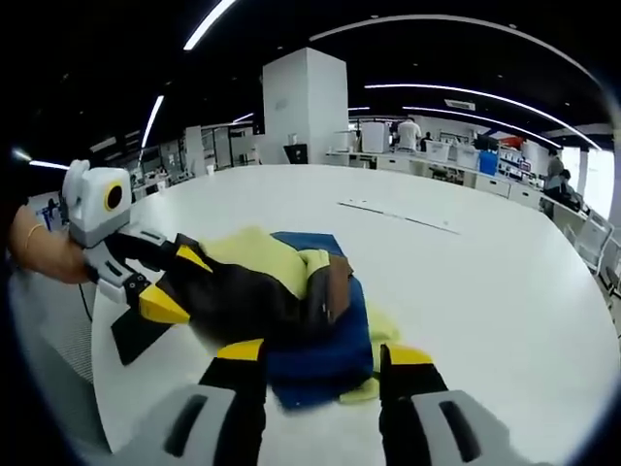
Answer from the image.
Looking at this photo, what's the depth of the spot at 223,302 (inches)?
approximately 5.9 inches

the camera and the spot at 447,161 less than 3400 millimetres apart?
yes

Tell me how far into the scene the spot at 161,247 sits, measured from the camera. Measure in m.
approximately 0.165 metres

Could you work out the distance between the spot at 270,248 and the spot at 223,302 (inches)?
approximately 2.7 inches

